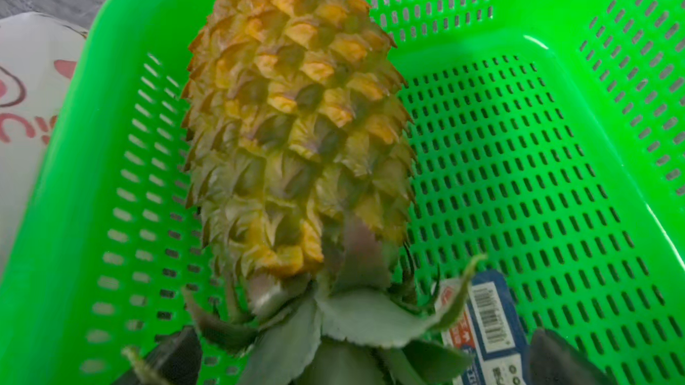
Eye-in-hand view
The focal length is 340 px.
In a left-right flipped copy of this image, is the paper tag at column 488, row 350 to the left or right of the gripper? Left
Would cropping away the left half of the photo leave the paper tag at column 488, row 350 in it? Yes
